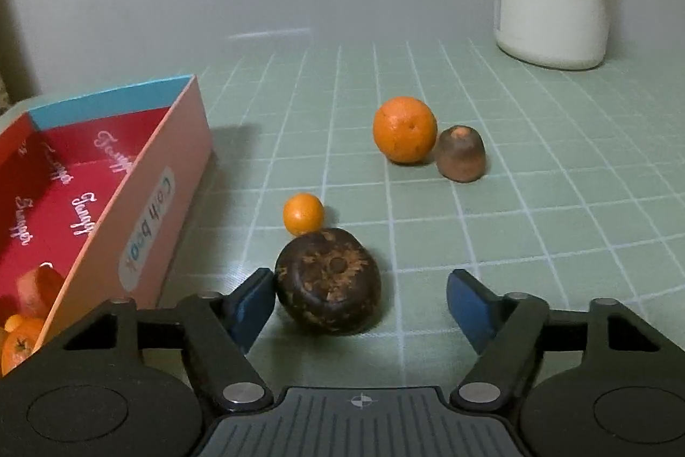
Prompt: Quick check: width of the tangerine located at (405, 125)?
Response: That'd be about 38 mm.

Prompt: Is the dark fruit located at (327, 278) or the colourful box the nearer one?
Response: The dark fruit.

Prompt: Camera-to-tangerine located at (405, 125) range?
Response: Looks like 229 mm.

